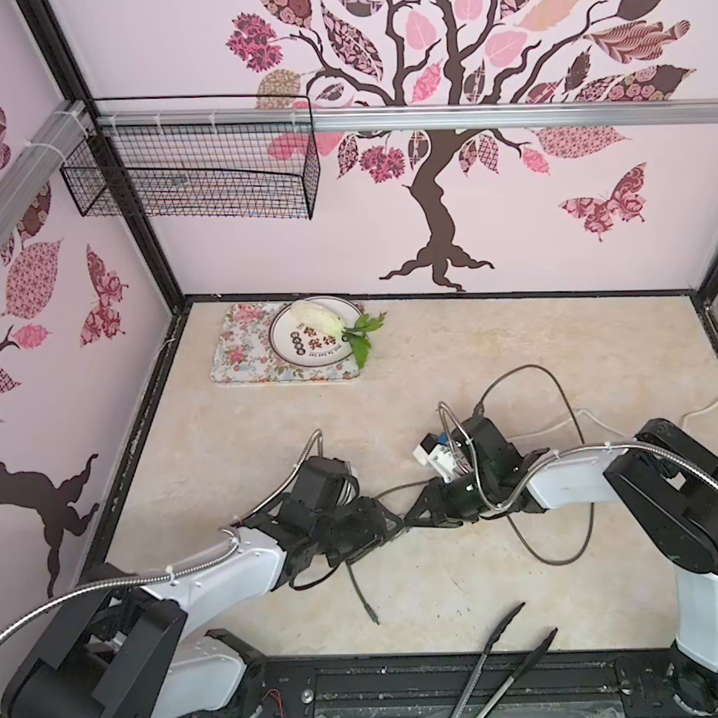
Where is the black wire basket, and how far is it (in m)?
(193, 149), 0.949 m
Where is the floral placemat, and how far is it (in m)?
(244, 352), 1.133 m
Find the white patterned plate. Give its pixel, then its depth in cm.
(309, 332), 116.2 cm
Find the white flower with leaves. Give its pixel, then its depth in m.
(323, 315), 1.126 m
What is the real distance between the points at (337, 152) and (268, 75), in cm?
16.9
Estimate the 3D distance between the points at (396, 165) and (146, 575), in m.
0.803
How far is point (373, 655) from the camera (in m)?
0.800
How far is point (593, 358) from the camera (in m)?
1.132
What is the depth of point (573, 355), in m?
1.142
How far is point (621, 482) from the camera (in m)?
0.533
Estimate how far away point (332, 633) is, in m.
0.810
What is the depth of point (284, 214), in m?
0.893
